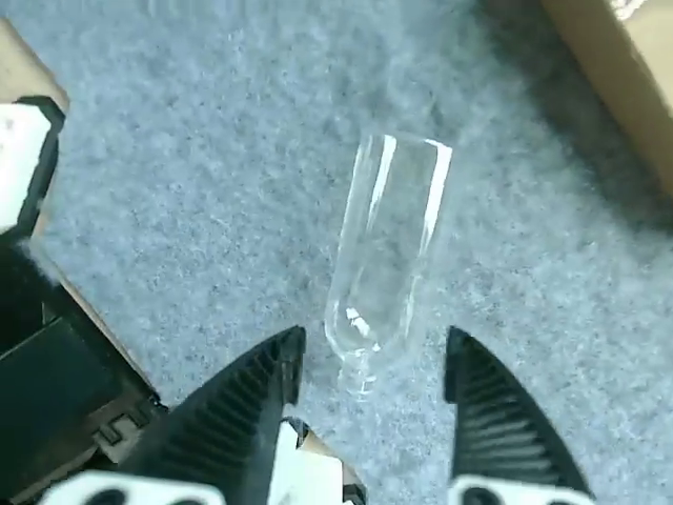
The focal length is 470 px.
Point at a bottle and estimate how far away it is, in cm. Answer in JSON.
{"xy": [401, 170], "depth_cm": 20.0}
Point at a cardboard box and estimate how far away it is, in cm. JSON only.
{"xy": [620, 46], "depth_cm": 15.4}
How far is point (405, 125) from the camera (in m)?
0.196
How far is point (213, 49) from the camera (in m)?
0.189
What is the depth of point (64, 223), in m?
0.205
